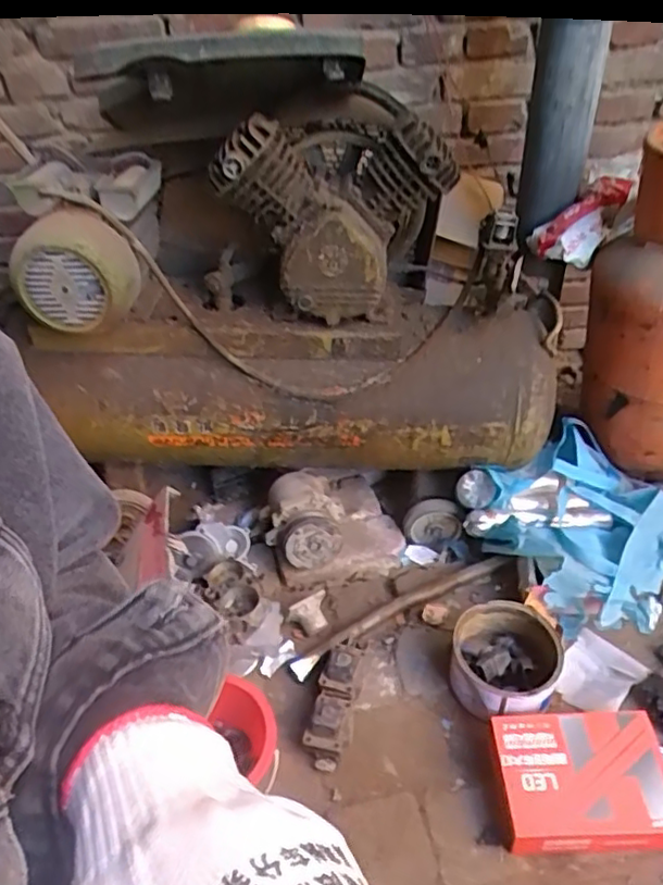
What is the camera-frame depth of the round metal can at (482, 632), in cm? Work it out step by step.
Edges: (506, 600), (506, 714)
Actual size parallel to the image plane ≈ 16.6 cm
Size in the image = 714 − 600 = 114 px
Focal length ≈ 660 px
Depth = focal length × actual size / size in the image = 660 × 16.6 / 114 = 96.1 cm
